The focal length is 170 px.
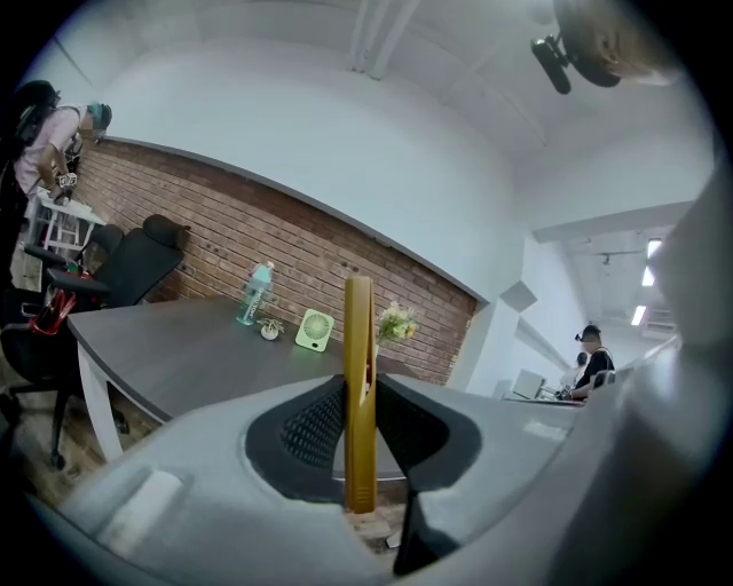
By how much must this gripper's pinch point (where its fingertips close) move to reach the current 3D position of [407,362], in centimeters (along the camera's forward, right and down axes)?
(103.6, 29.5, 45.3)

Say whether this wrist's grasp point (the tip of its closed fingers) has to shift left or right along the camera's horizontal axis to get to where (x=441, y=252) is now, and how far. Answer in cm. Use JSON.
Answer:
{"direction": "right", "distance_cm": 49.3}

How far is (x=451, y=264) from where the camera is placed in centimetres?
107.6

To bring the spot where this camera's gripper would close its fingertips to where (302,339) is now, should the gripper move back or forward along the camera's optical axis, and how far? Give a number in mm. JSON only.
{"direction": "forward", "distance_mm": 585}

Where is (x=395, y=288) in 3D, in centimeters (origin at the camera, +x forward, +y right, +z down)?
(111.1, 20.5, -1.1)

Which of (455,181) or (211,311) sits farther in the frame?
(455,181)

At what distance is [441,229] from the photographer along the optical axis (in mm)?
1050

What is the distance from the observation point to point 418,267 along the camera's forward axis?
1157 millimetres

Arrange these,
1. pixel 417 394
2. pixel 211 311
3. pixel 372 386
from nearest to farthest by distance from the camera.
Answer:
pixel 417 394, pixel 372 386, pixel 211 311

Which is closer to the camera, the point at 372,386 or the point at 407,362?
the point at 372,386

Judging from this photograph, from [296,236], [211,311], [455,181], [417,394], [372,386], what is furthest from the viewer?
[455,181]

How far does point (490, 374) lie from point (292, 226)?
1.816 meters

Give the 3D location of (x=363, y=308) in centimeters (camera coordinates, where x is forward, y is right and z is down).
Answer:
(11.3, 0.0, 1.2)

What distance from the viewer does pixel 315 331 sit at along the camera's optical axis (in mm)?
727

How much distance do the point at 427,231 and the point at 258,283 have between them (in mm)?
973

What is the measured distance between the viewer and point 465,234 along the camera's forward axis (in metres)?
1.112

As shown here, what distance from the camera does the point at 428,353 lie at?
3.924 feet

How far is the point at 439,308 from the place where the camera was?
1212mm

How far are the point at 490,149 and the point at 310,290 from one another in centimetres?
222.0

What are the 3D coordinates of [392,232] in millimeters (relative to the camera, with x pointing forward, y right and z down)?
(953, 161, -331)

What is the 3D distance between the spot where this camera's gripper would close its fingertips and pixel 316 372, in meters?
0.494

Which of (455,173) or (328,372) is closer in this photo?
(328,372)

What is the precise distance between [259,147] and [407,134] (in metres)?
0.990

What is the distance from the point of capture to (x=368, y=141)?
89.9cm

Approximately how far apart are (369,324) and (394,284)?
1.017 metres

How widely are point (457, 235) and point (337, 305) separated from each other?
94.1 centimetres

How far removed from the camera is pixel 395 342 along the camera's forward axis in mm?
1118
